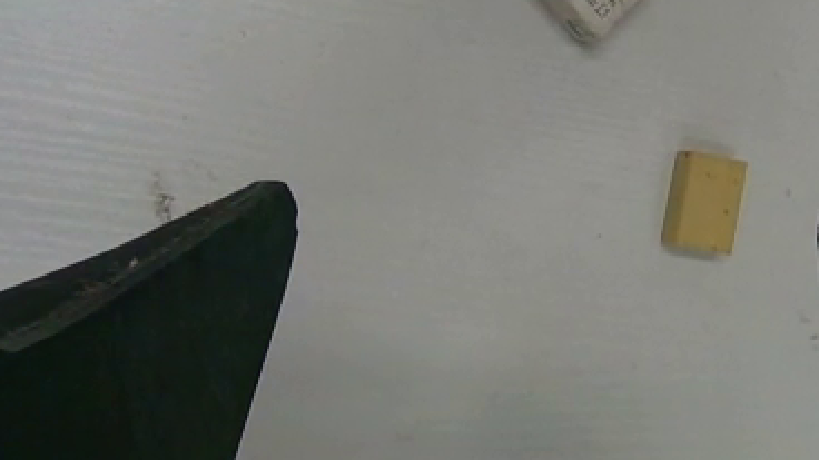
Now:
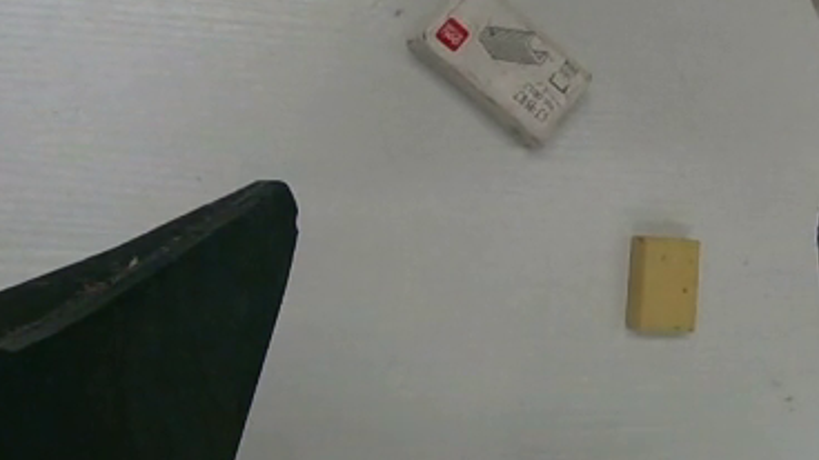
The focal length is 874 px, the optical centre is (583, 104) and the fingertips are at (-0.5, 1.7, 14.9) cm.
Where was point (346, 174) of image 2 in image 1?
[395, 48]
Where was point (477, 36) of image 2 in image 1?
out of view
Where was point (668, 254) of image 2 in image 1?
[713, 172]
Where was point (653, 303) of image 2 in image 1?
[691, 221]
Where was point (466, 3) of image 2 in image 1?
out of view
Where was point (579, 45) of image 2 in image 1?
out of view
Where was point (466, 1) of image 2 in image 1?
out of view
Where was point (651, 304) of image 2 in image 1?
[690, 221]
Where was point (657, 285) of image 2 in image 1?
[698, 203]
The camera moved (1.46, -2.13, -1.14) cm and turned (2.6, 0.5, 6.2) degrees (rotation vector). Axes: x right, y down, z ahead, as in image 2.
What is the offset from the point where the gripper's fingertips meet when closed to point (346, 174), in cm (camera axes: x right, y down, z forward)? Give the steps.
Same point in image 1: (395, 48)
Lens distortion: small
Without the rotation = (395, 48) rotated by (-2.6, -0.5, -6.2) degrees = (384, 109)
Disparity in y = 109 − 174 = -65 px
Pixels from centre = 109 − 104 = 5 px
Depth = (focal length × move down − pixels from centre × move ahead) / disparity = (874 × (-2.13) − 5 × (-1.14)) / (-65) = (-1861.62 − (-5.7)) / (-65) = -1855.92 / (-65) = 28.6 cm
Right of the camera = (x − centre x) × depth / focal length = (346 − 583) × 28.6 / 874 = -7.8 cm
Down from the camera = (y − centre y) × depth / focal length = (174 − 104) × 28.6 / 874 = 2.3 cm
Offset = (right, down, depth) − fingertips = (-7.8, 2.3, 28.6) − (-0.5, 1.7, 14.9) = (-7.3, 0.6, 13.7) cm
Would closing now pinch that exact spot? no
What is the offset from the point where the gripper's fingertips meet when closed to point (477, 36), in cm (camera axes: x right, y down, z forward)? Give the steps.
Same point in image 1: out of view, so can't triangulate
Depth by eye ≈ 28.1 cm
Right of the camera = (x − centre x) × depth / focal length = (477 − 583) × 28.1 / 874 = -3.4 cm
Down from the camera = (y − centre y) × depth / focal length = (36 − 104) × 28.1 / 874 = -2.2 cm
Offset = (right, down, depth) − fingertips = (-3.4, -2.2, 28.1) − (-0.5, 1.7, 14.9) = (-2.9, -3.9, 13.2) cm
Would closing now pinch that exact spot? no
